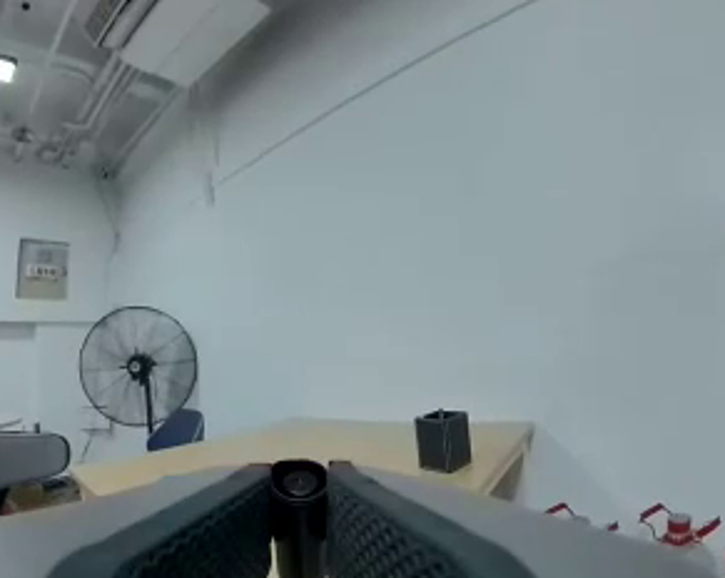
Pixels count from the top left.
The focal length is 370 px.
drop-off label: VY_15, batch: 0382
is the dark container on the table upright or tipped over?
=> It's standing upright.
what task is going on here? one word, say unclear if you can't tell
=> Unclear
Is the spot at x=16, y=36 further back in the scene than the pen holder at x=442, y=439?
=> Yes
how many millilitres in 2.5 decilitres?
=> 250 millilitres
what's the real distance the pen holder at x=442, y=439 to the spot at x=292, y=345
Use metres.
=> 1.05 metres
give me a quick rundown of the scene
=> It's a white-walled room with a light wood table and a dark container sitting on it. A large black fan stands at the left near a blue chair, and some items with red handles are at the lower right. The gripper's textured fingers are at the bottom of the view, with a dark cylinder between them.
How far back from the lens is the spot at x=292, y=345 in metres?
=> 1.72 metres
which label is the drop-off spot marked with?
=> VY_15
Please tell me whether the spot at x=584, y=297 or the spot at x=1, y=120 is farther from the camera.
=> The spot at x=1, y=120
